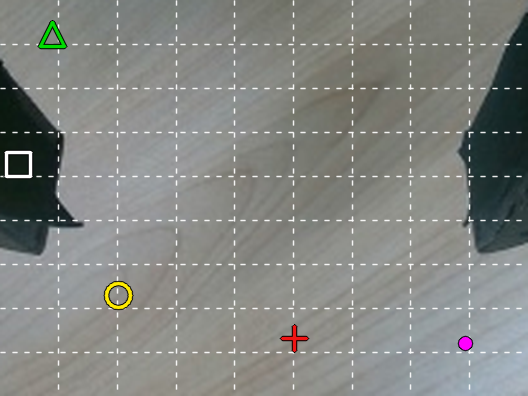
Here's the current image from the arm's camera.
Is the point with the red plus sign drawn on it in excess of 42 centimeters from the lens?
No

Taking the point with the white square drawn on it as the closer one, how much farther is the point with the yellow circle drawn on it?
8.7 centimeters

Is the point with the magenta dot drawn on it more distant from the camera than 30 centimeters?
No

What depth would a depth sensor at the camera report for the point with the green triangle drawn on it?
18.5 centimeters

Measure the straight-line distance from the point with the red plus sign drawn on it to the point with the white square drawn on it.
10.5 centimeters

